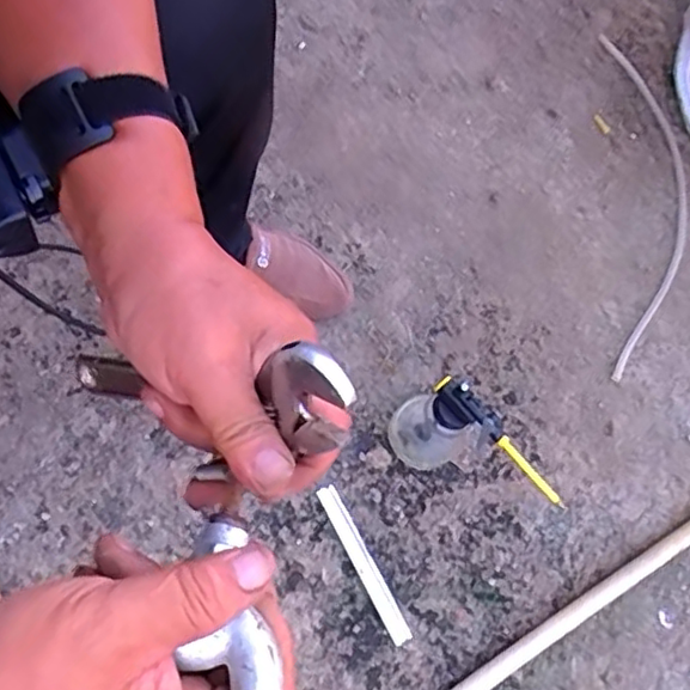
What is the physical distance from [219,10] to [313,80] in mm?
602

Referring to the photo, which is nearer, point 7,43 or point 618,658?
point 7,43

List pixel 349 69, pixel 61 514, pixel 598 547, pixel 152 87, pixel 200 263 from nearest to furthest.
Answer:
pixel 200 263 < pixel 152 87 < pixel 61 514 < pixel 598 547 < pixel 349 69

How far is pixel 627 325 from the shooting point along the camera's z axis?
0.97m

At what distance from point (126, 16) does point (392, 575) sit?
62.8cm

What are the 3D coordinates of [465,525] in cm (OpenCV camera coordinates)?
(13.5, 20.2, 83.2)

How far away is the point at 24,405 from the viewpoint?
0.79 metres

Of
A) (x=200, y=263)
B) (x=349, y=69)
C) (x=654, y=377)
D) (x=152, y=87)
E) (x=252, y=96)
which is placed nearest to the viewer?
(x=200, y=263)

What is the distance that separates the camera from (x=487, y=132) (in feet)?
3.61

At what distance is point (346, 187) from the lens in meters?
1.01

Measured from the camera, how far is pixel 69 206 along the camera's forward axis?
0.34 meters

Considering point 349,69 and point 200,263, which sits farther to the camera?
point 349,69

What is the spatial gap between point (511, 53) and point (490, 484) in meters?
0.75

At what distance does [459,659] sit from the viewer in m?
0.78

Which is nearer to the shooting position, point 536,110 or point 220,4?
point 220,4

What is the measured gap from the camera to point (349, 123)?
105.3cm

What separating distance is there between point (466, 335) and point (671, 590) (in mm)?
365

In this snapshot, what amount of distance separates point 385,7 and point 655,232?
563 mm

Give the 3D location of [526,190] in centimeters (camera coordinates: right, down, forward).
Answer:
(26.3, -22.4, 106.3)

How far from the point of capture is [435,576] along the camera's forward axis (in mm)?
805

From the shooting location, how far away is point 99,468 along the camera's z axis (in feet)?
2.57

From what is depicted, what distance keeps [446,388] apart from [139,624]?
532 mm

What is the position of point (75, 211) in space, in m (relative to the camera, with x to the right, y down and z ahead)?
(-0.126, -0.063, 0.337)
